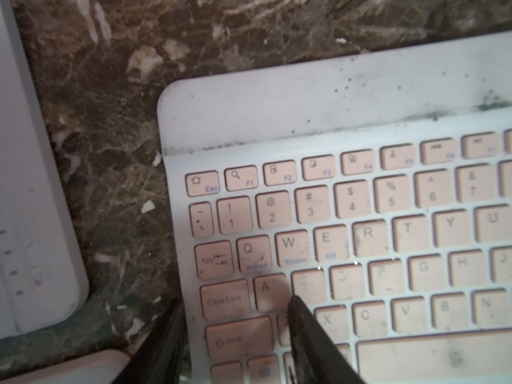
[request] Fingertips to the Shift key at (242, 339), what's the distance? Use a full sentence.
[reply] The straight-line distance between the gripper tips and the Shift key at (242, 339) is 11 mm.
